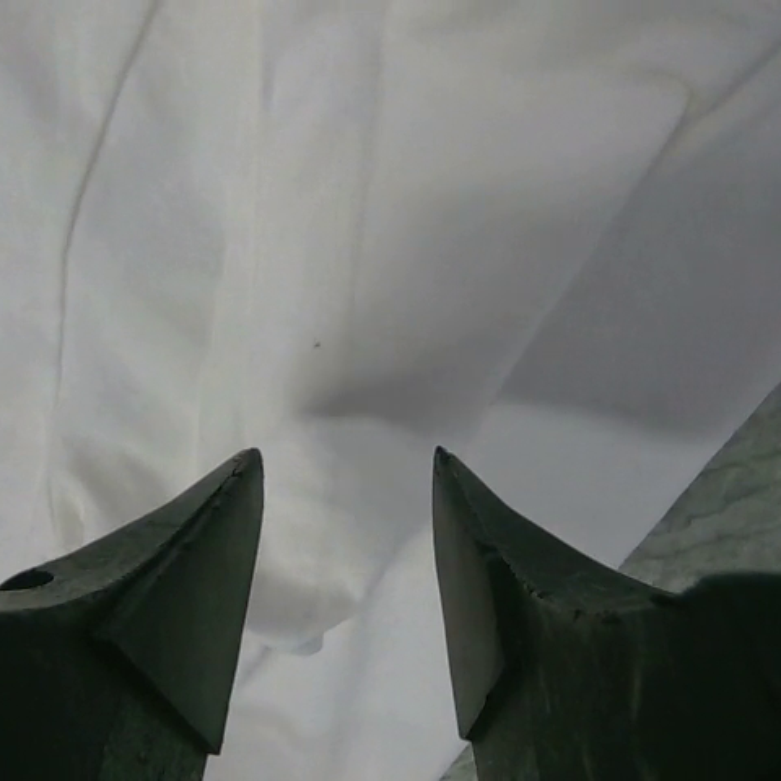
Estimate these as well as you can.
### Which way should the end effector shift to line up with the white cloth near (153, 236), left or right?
left

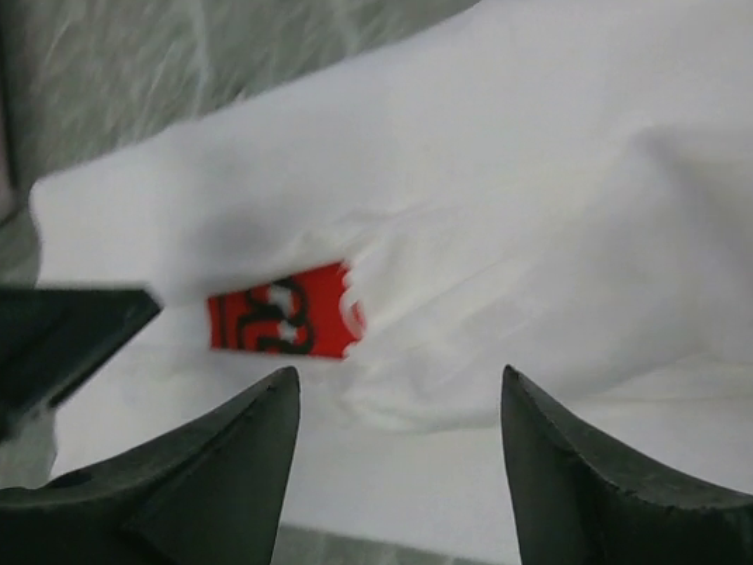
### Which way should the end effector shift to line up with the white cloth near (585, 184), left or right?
right

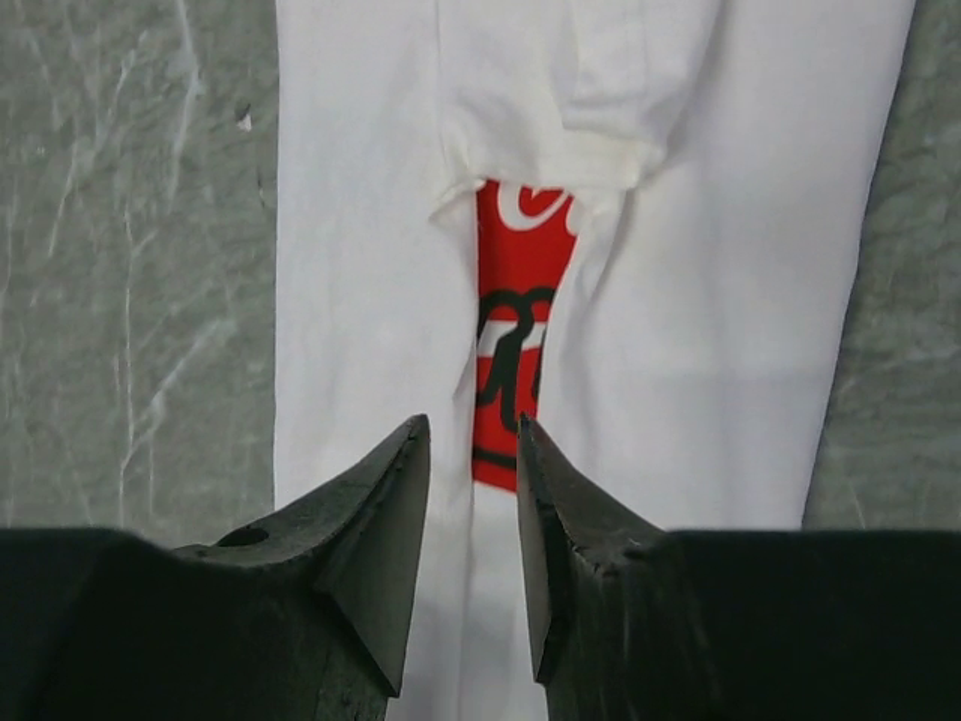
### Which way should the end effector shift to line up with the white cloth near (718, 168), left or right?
right

